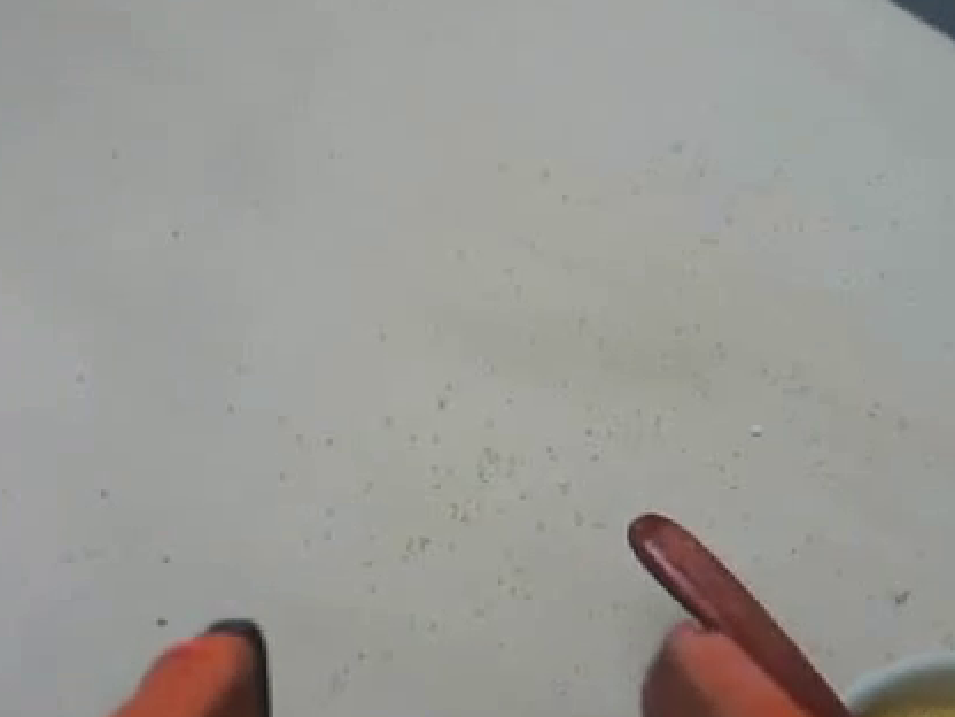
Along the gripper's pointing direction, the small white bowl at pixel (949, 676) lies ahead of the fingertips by 0.145 meters.
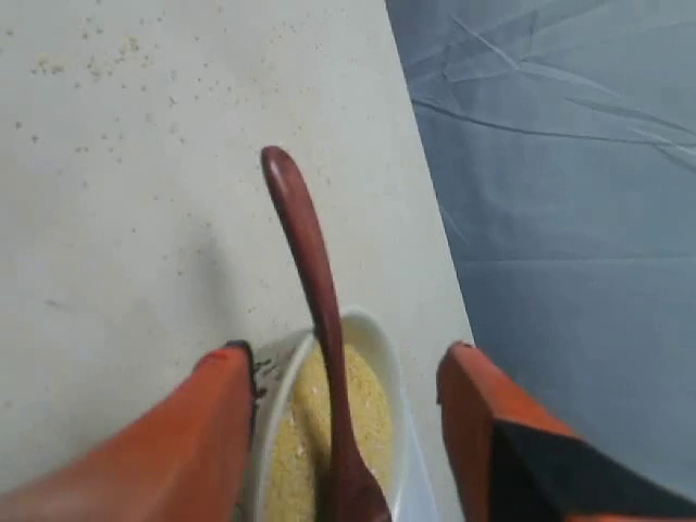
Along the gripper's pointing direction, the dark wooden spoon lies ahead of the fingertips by 0.052 meters.
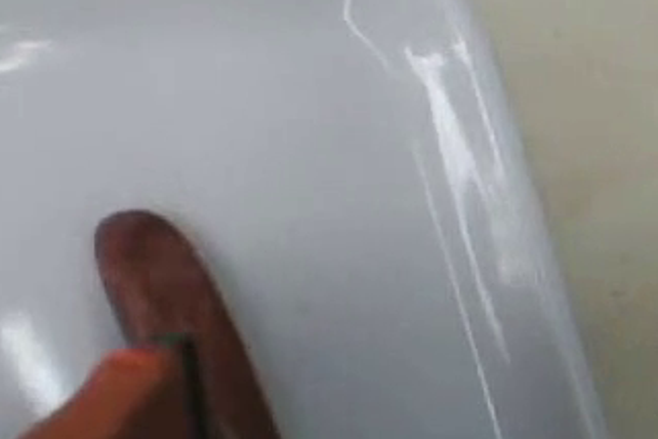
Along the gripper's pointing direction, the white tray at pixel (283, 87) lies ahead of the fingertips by 0.067 meters.
